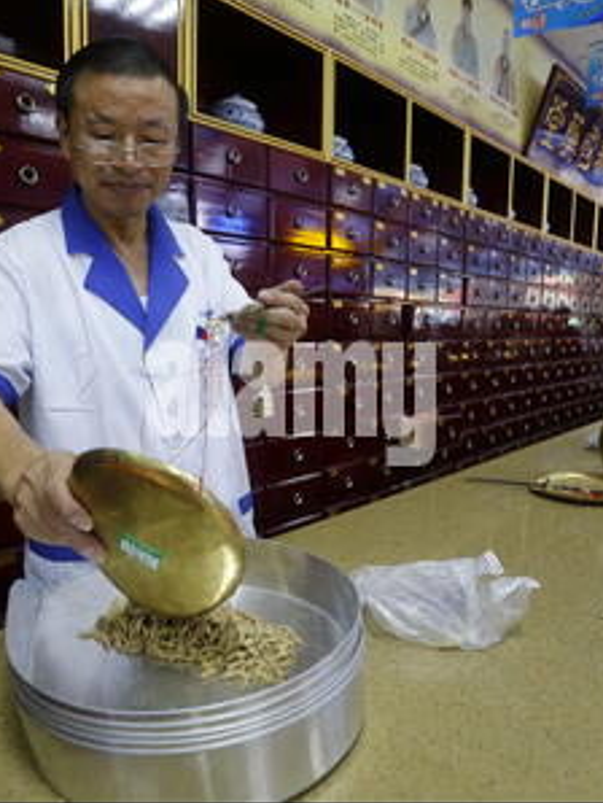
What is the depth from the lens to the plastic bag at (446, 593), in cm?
82.7
